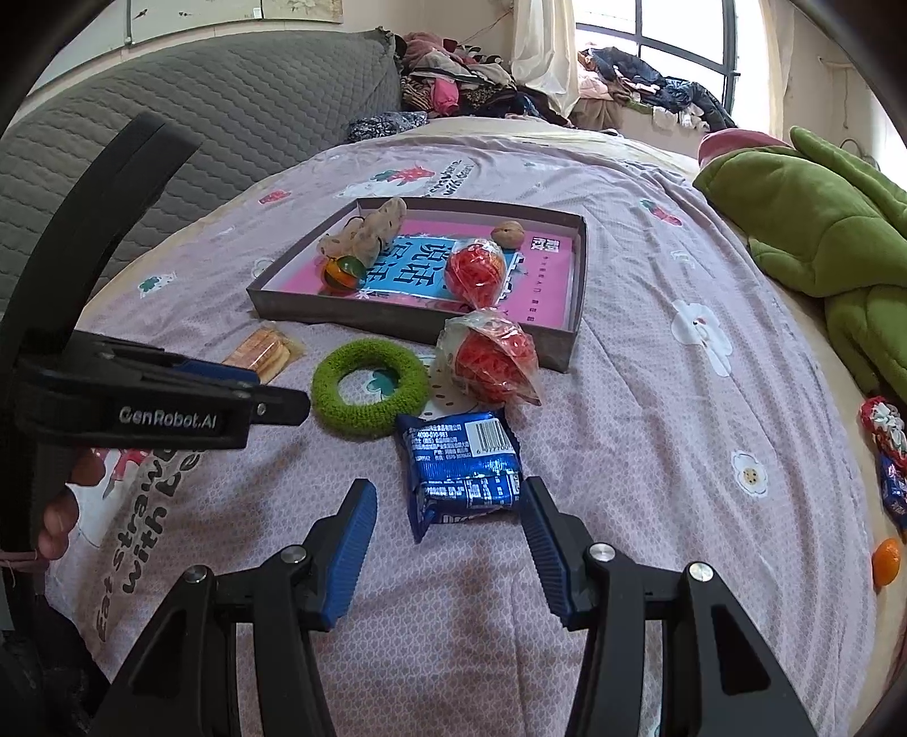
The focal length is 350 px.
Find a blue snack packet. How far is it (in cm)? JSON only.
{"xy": [462, 467], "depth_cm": 16.4}
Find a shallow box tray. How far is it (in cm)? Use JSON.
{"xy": [396, 326], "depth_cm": 26.1}
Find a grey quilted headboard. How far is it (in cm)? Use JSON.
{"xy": [226, 148], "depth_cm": 61.1}
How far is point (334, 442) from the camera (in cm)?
19.6
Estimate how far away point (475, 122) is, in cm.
111.8
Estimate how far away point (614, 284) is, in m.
0.304
